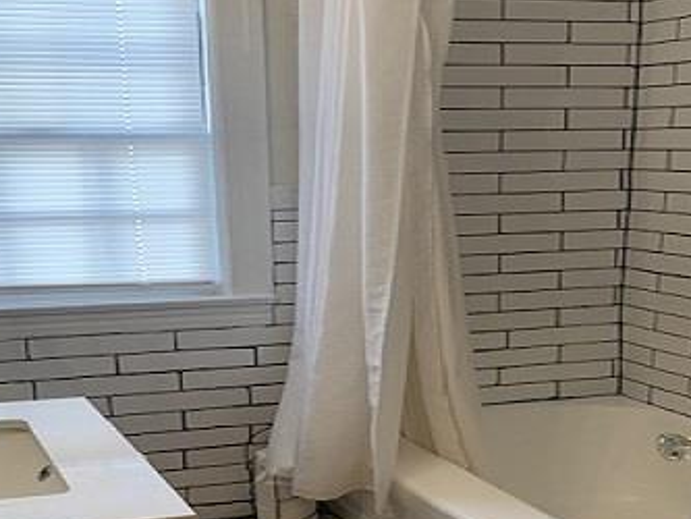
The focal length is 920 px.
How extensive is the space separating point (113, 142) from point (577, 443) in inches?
74.3

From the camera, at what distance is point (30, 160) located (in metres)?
2.76

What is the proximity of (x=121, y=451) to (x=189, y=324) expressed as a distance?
1438mm

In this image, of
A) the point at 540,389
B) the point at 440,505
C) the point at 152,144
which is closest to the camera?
the point at 440,505

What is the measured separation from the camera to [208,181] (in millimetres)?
2932

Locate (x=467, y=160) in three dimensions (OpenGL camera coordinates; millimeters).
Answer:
(417, 333, -3175)

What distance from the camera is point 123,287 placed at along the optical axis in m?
2.92

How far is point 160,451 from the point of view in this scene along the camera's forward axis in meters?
3.00

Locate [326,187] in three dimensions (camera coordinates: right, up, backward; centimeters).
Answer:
(-5, 20, -266)

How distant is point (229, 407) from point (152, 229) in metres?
0.65

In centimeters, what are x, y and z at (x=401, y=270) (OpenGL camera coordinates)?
(15, -3, -252)

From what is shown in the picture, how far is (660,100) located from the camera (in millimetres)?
3188

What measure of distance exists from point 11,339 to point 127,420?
0.45 m

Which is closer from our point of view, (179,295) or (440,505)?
(440,505)

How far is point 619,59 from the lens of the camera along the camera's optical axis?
3262 millimetres

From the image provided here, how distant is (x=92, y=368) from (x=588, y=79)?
1.93 meters

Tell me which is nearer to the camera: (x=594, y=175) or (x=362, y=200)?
(x=362, y=200)

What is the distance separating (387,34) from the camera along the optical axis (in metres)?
2.45

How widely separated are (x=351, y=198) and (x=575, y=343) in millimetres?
1254

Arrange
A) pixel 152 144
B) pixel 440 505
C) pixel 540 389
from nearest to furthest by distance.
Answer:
pixel 440 505
pixel 152 144
pixel 540 389

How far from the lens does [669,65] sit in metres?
3.14

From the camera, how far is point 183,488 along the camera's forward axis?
3.06 meters
